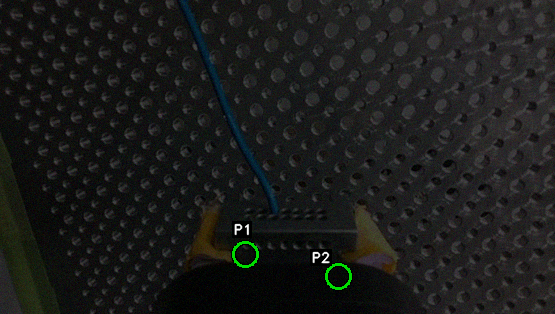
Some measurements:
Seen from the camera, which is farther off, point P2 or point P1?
Point P1.
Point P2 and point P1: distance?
Roughly 3.9 cm.
